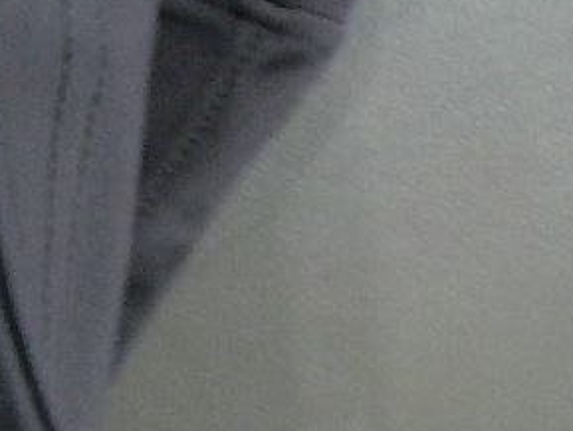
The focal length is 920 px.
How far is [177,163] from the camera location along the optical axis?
0.470 ft

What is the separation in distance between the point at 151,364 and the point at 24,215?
0.101ft

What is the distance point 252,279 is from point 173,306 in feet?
0.04

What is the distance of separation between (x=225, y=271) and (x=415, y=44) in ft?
0.16

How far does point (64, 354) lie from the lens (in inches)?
5.54

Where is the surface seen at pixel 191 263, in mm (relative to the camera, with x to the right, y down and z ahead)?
(-15, 8, 148)

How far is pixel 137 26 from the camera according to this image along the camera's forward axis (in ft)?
0.46

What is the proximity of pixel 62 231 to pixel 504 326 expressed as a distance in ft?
0.24

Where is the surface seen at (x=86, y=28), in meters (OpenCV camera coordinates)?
(-0.029, -0.027, 0.137)

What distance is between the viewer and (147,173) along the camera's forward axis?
0.14 metres

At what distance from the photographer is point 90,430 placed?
14.5 cm

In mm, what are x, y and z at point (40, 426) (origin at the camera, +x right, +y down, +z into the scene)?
(-36, 31, 139)

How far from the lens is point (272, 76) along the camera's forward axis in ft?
0.47

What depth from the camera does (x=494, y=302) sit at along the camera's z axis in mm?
155

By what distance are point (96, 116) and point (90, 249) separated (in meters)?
0.02

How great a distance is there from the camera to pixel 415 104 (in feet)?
0.49

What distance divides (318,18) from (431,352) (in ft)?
0.19

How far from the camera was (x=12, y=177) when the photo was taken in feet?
0.45
